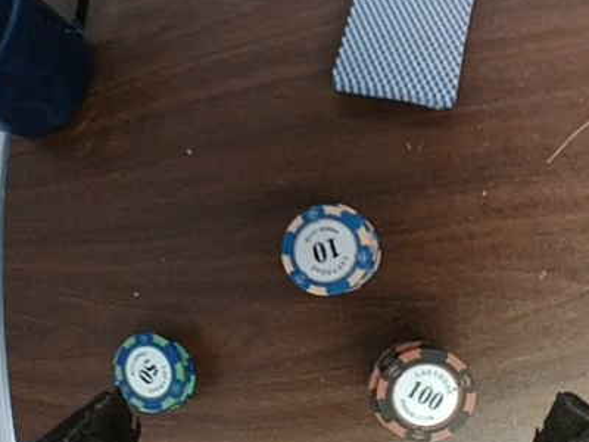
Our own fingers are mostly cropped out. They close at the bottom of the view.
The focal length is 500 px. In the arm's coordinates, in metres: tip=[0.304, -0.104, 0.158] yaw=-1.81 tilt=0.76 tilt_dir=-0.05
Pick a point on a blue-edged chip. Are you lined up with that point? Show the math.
Blue-edged chip: pixel (329, 245)
Where the gripper would land if lowered vertically: (378, 380)
Gap right in the image ≈ -0.022 m
Gap up in the image ≈ 0.058 m
Image right, in the arm's axes = (cos(yaw), sin(yaw)) = (cos(-1.81), sin(-1.81)) = (-0.237, -0.972)
Image up, in the arm's axes = (-sin(yaw), cos(yaw)) = (0.972, -0.237)
Move = gap right * image right + gap up * image up = -0.022 * (-0.237, -0.972) + 0.058 * (0.972, -0.237) = (0.062, 0.008) m
Target = tip + move = (0.304, -0.104) + (0.062, 0.008) = (0.366, -0.096) m
Distance to move = sqrt(0.062^2 + 0.008^2) = 0.063 m
Lined up (within 0.02 m)? 0.063 >= 0.02, so no
